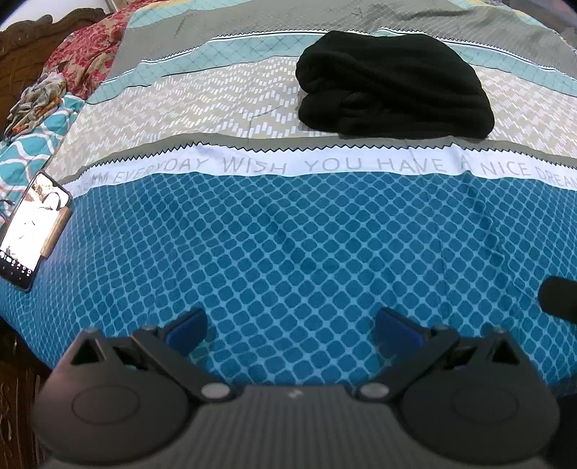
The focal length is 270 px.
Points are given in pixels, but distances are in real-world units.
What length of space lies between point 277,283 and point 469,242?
0.146 metres

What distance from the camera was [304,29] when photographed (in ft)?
1.300

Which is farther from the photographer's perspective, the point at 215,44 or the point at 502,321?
the point at 215,44

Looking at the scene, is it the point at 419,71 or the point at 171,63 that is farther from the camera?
the point at 171,63

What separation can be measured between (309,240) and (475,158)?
0.184 m

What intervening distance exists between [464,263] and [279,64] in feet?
1.294

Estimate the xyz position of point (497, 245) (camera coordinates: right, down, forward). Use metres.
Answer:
(0.156, 0.000, 0.164)

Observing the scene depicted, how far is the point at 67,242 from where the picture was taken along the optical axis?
9.53 inches

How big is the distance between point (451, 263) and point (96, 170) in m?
0.429

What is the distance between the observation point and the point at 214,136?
0.271m

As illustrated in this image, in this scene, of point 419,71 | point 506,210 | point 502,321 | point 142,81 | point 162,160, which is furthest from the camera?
point 142,81

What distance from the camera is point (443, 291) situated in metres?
0.158

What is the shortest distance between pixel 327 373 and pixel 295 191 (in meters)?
0.139

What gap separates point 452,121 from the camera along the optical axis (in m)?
0.218

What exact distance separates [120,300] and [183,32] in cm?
63.2

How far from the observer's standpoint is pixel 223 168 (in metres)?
0.245

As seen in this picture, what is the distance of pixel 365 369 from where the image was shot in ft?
0.460

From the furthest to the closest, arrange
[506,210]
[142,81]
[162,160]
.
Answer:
[142,81], [162,160], [506,210]

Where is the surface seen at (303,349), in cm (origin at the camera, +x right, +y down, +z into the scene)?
(0.5, 6.2, 15.2)

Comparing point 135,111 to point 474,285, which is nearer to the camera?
point 474,285

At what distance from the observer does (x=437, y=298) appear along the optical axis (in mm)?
156

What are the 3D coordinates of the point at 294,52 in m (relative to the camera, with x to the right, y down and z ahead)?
(-0.001, -0.355, 0.401)

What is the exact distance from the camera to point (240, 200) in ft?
0.717
